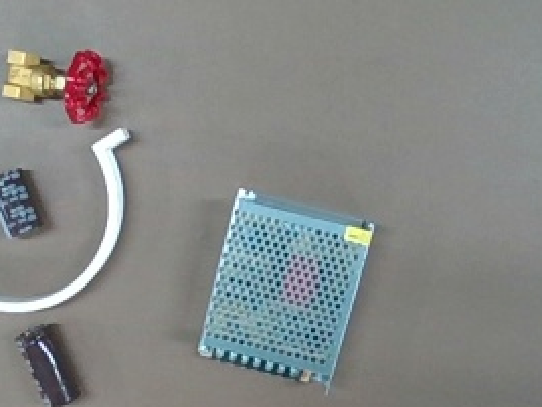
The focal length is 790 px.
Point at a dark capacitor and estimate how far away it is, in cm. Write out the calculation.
Location: (49, 369)
Edges: (34, 329), (68, 404)
Apparent size = √((68 - 34)² + (404 - 329)²) = 82 px
Actual size ≈ 6.4 cm
Distance = focal length × actual size / apparent size = 790 × 6.4 / 82 = 61.7 cm
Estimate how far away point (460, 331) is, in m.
0.598
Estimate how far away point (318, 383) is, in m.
0.612
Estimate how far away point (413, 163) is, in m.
0.578
